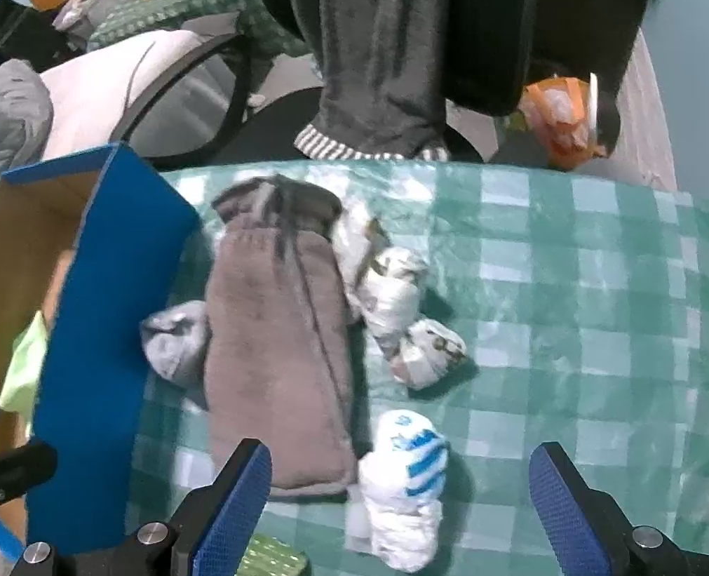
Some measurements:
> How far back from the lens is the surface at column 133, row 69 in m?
0.980
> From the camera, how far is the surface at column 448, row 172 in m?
0.321
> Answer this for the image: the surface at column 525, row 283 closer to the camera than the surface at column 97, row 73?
Yes
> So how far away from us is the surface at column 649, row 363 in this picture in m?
0.234
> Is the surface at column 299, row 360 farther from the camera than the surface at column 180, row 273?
No
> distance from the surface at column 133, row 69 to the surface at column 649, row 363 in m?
1.285
